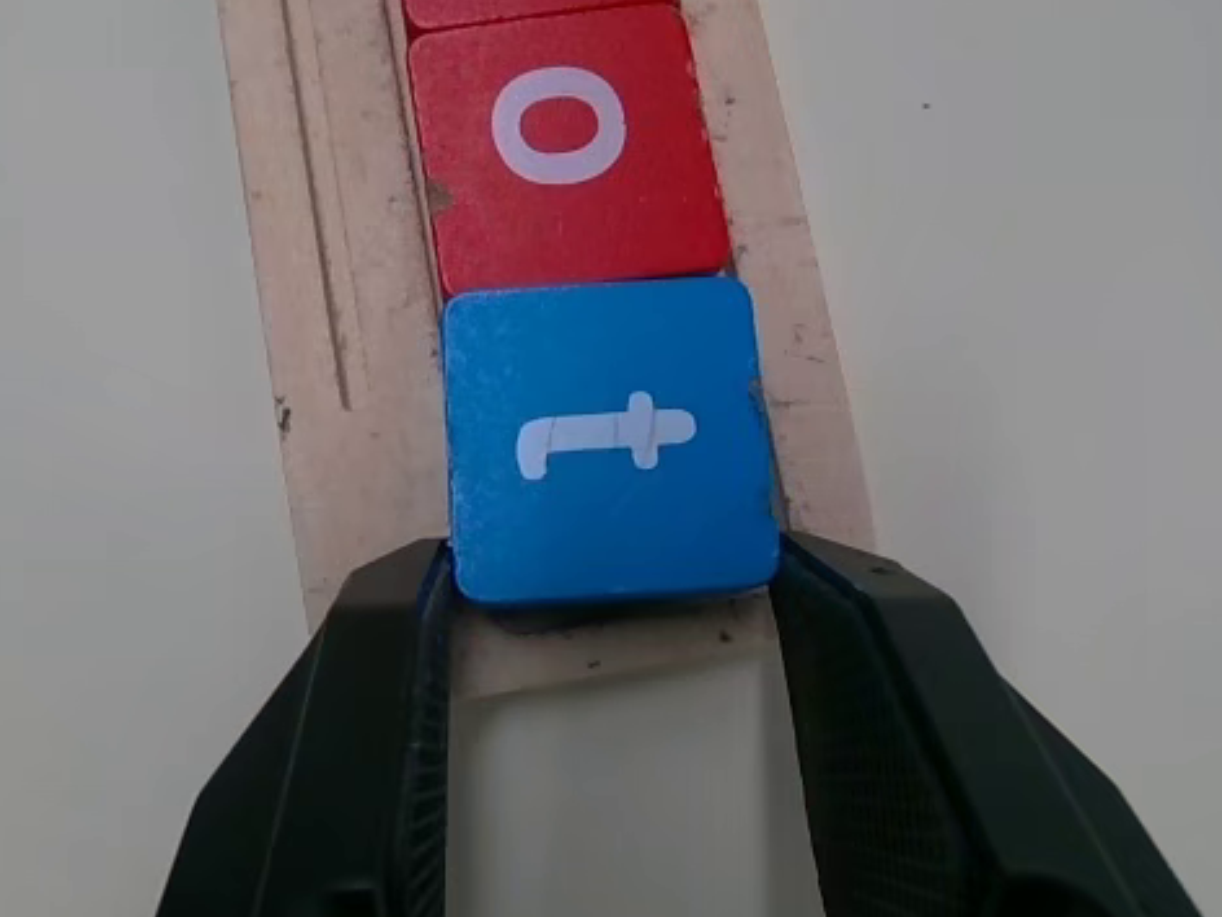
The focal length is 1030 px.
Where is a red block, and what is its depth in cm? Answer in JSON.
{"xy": [568, 164], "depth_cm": 10.8}
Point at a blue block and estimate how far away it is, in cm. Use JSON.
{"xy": [604, 402], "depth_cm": 9.3}
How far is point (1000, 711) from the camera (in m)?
0.07
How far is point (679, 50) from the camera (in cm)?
11.1
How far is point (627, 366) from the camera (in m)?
0.09
